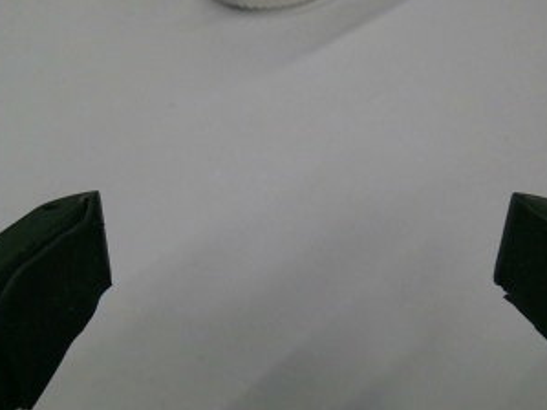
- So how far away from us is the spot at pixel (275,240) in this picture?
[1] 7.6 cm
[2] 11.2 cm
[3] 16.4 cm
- 3
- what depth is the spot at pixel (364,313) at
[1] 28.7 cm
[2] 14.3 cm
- 2
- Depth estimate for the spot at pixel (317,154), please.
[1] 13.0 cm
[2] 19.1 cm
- 2
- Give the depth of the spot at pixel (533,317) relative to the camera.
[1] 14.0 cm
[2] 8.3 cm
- 2
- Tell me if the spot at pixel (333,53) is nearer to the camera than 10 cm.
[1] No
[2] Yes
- 1
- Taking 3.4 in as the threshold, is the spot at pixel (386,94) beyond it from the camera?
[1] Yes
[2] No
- 1
